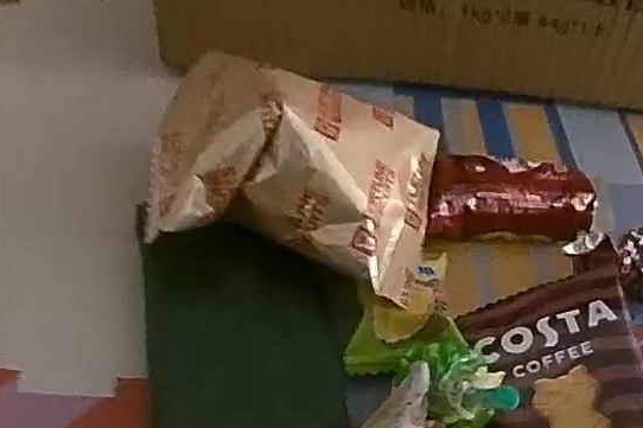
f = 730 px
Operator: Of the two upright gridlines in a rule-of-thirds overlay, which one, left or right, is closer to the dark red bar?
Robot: right
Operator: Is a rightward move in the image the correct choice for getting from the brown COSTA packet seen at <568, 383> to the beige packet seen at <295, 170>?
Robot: no
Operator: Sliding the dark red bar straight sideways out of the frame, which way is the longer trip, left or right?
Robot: left
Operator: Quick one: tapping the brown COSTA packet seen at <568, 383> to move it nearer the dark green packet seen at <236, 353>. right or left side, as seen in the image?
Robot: right
